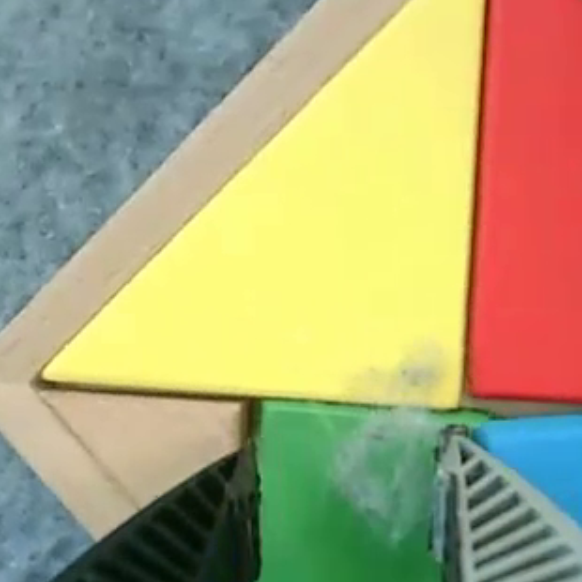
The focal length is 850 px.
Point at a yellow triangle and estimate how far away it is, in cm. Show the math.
Pixel: (314, 286)
Opposite edges: (260, 152), (462, 354)
Apparent size = √((462 − 260)² + (354 − 152)²) = 286 px
Physical size ≈ 4.3 cm
Depth = focal length × physical size ÷ apparent size = 850 × 4.3 ÷ 286 = 12.8 cm
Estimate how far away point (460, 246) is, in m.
0.12
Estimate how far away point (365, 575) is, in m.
0.13
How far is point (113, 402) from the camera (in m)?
0.14
